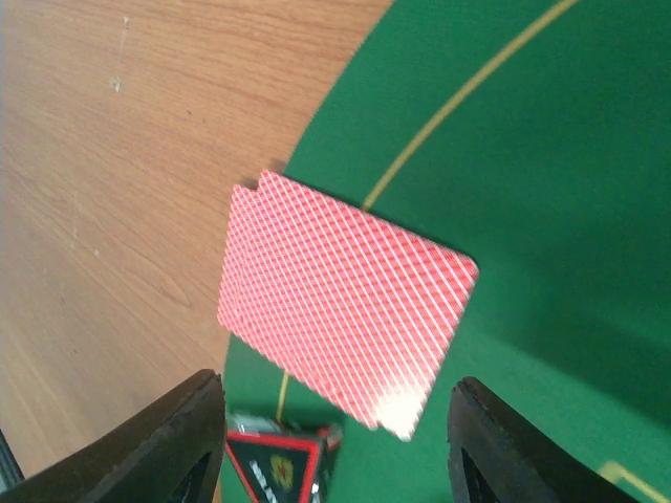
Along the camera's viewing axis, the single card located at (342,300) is 14.0 cm out.
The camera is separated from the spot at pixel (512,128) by 10.2 cm.
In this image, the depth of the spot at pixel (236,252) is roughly 17.4 cm.
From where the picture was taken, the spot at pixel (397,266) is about 12.6 cm away.
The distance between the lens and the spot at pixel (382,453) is 13.7 cm.
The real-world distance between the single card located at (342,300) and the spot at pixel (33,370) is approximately 38.3 cm.
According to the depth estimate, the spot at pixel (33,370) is 37.8 cm from the camera.
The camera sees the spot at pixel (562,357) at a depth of 10.0 cm.
